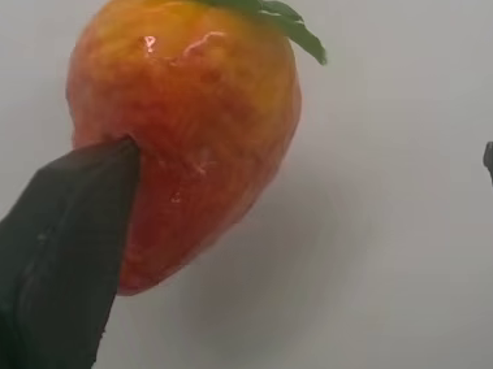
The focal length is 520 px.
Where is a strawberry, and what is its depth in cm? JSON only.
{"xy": [184, 70], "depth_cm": 10.2}
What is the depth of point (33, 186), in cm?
7.3
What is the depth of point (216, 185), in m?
0.109
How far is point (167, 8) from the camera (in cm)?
10.8
